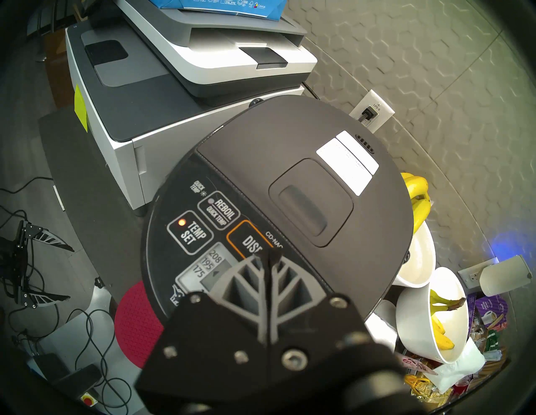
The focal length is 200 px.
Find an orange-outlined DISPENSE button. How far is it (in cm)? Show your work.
Location: (244, 237)
Opposite edges: (237, 251), (259, 231)
Span in pixels = √((259 − 237)² + (251 − 231)²) = 30 px
True span ≈ 1.8 cm
Depth = focal length × true span / span in pixels = 200 × 1.8 / 30 = 12.0 cm
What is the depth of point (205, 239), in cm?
11.4
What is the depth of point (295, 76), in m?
0.36
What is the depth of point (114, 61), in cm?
27.5
